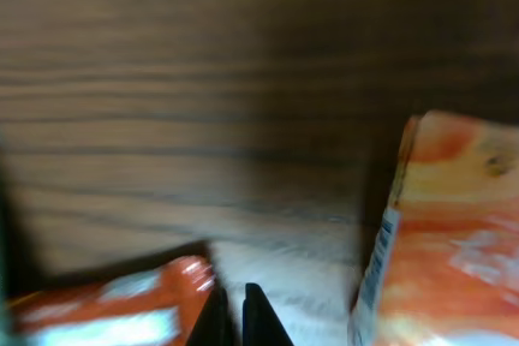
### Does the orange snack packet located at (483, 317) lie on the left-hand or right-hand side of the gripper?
right

